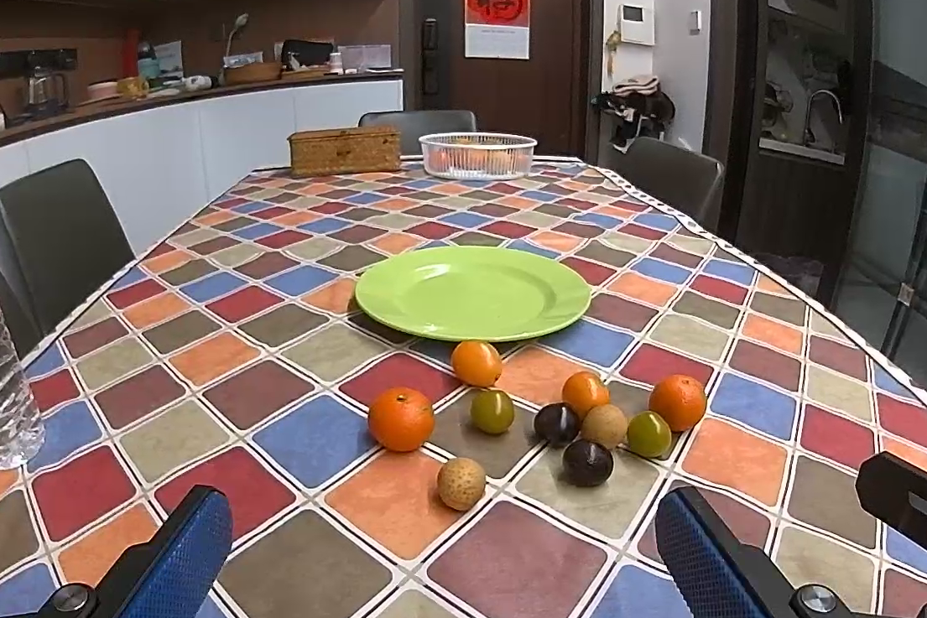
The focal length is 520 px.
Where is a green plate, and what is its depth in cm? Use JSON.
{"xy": [451, 293], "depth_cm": 50.3}
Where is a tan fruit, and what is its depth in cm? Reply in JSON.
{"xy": [460, 483], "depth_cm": 25.9}
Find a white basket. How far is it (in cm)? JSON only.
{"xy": [484, 158], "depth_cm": 102.3}
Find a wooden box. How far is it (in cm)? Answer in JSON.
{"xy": [316, 150], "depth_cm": 108.6}
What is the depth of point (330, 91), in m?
1.947
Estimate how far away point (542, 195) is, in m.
0.920
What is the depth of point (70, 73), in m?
1.412
